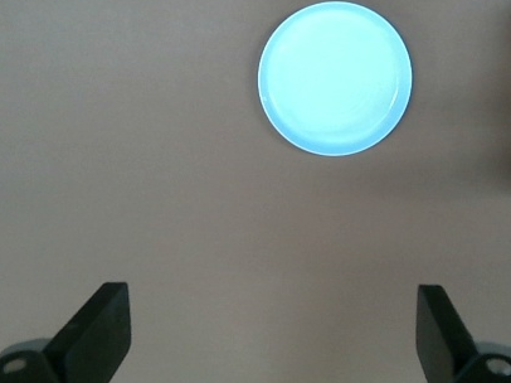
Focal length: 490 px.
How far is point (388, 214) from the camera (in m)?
0.64
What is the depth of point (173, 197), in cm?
63.2
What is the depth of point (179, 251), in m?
0.64
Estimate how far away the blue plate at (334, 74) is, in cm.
59.2
